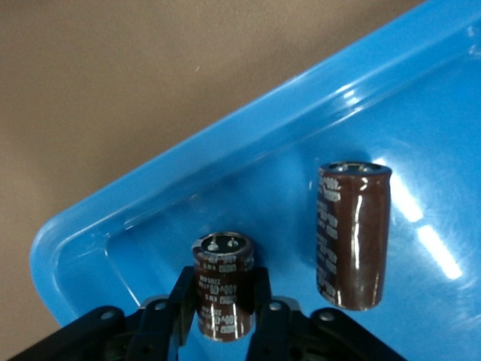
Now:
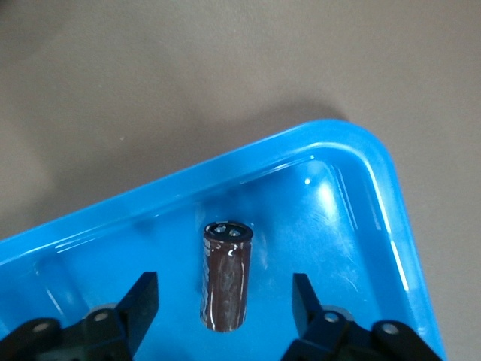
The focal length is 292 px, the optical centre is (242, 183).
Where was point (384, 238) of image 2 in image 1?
out of view
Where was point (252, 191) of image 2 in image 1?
[376, 115]
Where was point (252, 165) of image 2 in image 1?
[404, 49]
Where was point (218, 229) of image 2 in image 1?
[339, 168]
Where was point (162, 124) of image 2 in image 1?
[248, 41]
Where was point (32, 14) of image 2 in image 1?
out of view
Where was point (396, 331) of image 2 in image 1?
on the gripper
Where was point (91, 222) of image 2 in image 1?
[174, 169]
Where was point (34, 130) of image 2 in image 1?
[91, 76]
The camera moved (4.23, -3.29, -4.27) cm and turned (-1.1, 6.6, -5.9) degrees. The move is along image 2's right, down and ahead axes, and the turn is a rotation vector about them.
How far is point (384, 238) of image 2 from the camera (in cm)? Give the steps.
Same point in image 1: out of view, so can't triangulate
Estimated depth ≈ 16.0 cm
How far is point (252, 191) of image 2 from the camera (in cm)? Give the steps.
Same point in image 1: (376, 115)
Lens distortion: small
With the camera's turn undone = (376, 115) rotated by (1.1, -6.6, 5.9) degrees = (344, 124)
Parallax in x = 344 - 252 = 92 px
Pixels from centre = 344 - 242 = 102 px
Depth = (focal length * move right - pixels from centre * move ahead) / parallax = (292 * 4.23 - 102 * (-4.27)) / 92 = (1235.16 - (-435.54)) / 92 = 1670.7 / 92 = 18.2 cm
